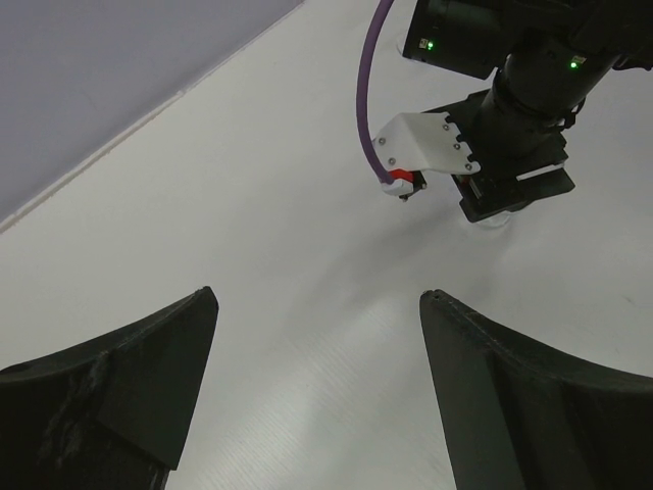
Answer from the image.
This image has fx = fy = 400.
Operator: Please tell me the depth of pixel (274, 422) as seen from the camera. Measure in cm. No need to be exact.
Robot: 41 cm
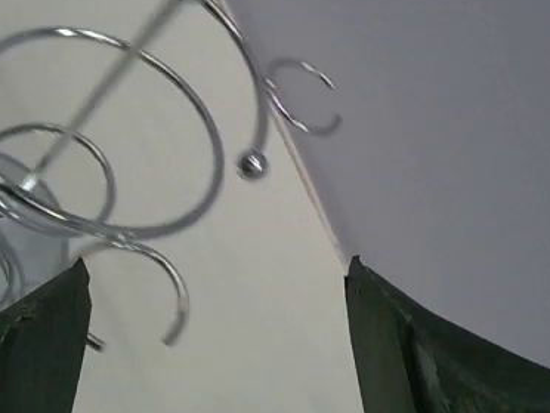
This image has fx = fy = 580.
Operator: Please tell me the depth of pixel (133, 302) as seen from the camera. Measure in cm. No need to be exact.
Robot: 47 cm
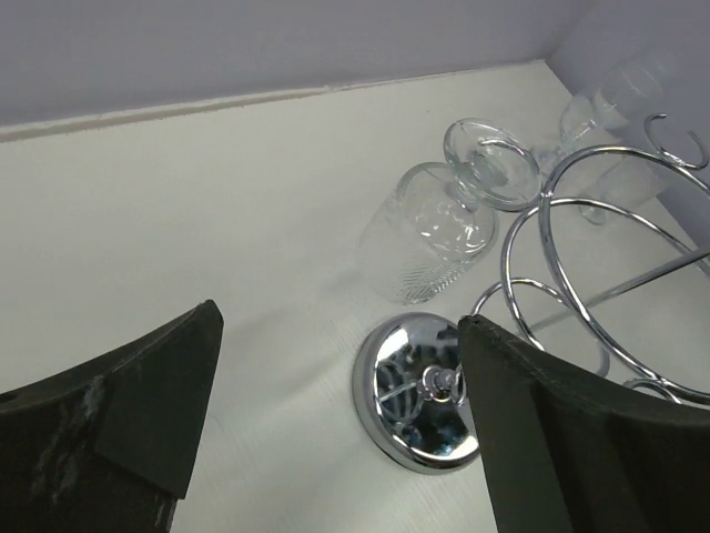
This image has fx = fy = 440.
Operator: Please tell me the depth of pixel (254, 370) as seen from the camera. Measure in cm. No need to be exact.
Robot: 35 cm
